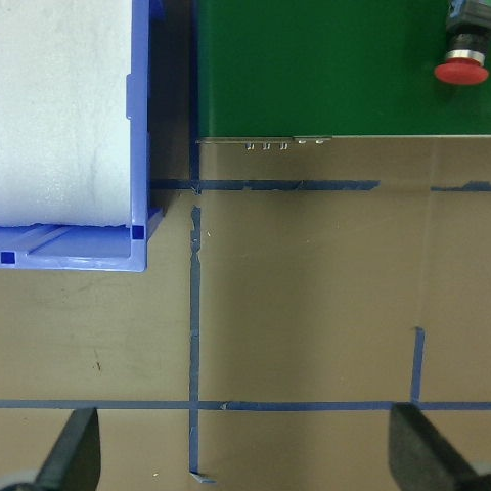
If you swept your gaze across the photo from one side edge to the other, which edge, right or left, should you start from to reach the red-capped button at [458, 71] as early as possible? Answer: right
Viewed in portrait after an anticlockwise quarter-turn, does the red-capped button at [458, 71] lie toward the top or bottom? Answer: top
To tow the foam closer to the centre of the photo, which side of it should the rope be tied to, right or left? Answer: right
Which side of the image centre is crowded by the foam, right or left? Answer: left
